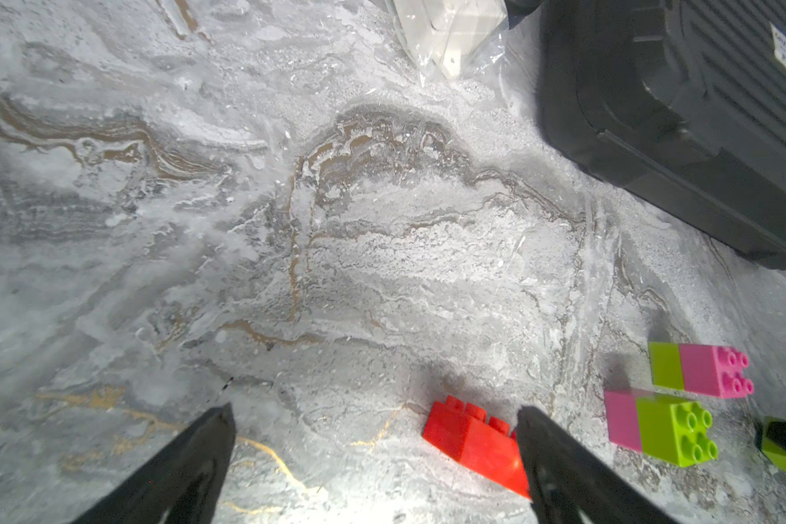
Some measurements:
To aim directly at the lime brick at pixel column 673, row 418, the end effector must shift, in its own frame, down.
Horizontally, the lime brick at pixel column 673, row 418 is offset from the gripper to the right.
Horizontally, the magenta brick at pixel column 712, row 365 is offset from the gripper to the right.
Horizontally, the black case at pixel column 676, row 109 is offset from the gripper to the right.
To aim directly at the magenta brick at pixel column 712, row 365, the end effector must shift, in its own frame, down.
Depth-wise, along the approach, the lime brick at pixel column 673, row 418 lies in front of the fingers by 5.6 cm.
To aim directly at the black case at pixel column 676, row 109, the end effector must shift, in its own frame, up.
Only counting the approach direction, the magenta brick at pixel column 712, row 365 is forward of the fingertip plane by 8.7 cm.
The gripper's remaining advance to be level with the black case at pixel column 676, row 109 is 13.0 cm.
